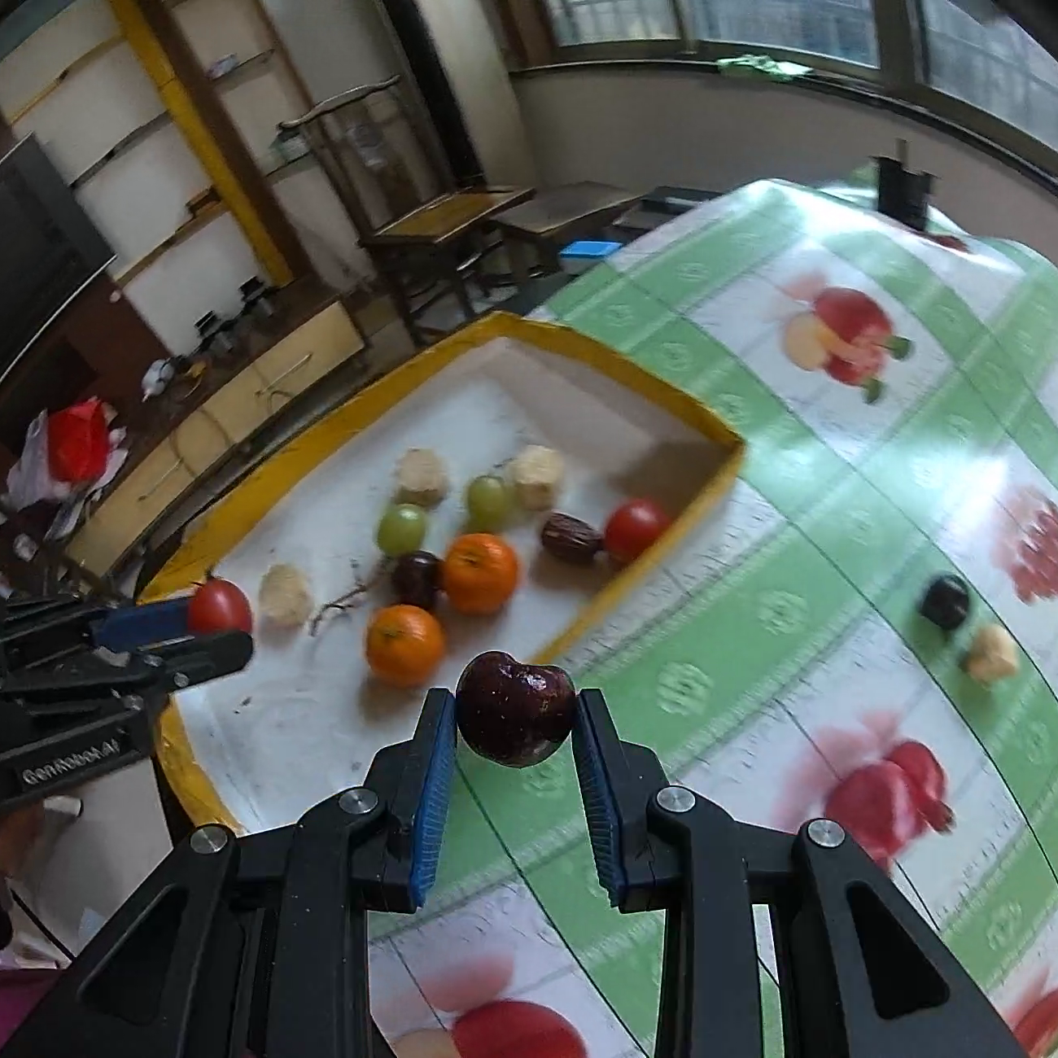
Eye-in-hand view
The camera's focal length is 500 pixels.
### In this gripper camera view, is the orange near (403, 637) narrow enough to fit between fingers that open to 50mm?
Yes.

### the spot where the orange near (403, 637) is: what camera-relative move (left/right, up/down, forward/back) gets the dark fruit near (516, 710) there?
Left 45mm; up 5mm; forward 94mm.

